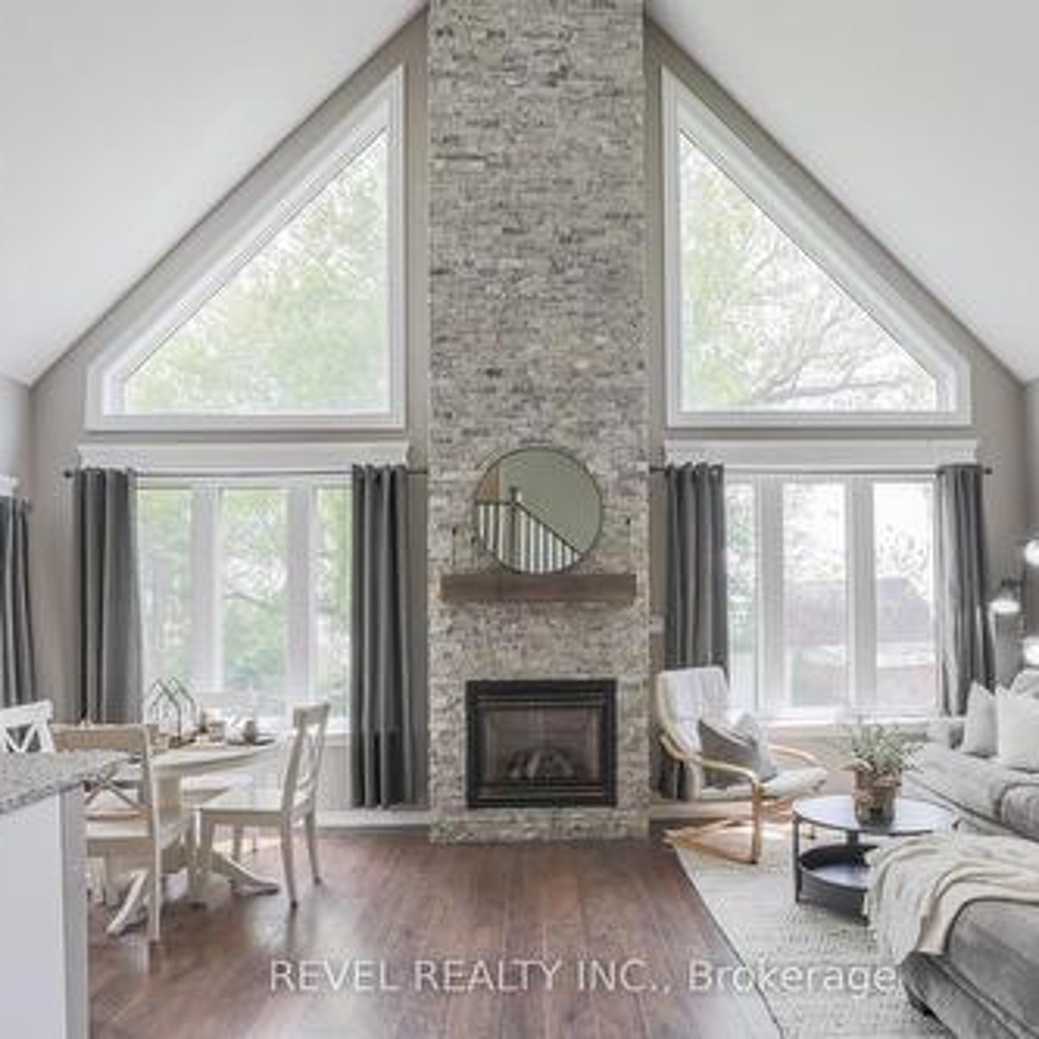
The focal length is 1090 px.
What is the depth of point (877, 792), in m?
4.61
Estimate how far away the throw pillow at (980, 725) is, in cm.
578.9
